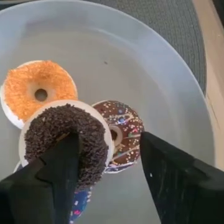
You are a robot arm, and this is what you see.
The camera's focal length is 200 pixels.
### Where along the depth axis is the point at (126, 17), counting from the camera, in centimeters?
15.0

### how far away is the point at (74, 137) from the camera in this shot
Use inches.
3.8

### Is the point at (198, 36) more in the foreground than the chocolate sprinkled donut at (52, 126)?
Nope.

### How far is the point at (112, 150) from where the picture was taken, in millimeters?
102

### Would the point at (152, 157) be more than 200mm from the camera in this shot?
Nope.

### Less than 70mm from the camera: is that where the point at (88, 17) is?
Nope.

